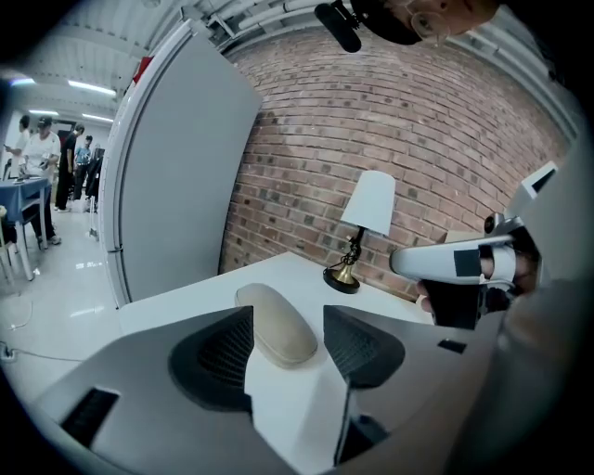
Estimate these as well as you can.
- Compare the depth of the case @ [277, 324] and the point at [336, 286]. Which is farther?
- The point at [336, 286]
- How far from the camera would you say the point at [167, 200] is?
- About 16.1 inches
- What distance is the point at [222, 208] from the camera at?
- About 26.2 inches
